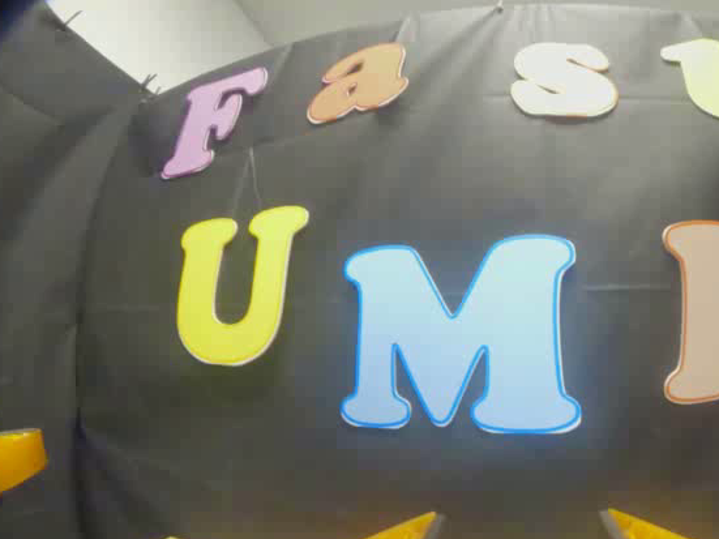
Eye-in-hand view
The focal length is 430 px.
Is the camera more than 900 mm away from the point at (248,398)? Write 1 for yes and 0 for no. 0
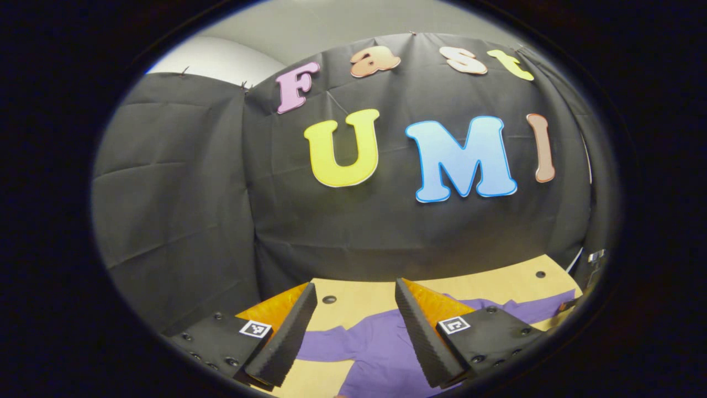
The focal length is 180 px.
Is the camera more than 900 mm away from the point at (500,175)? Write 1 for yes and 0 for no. 0
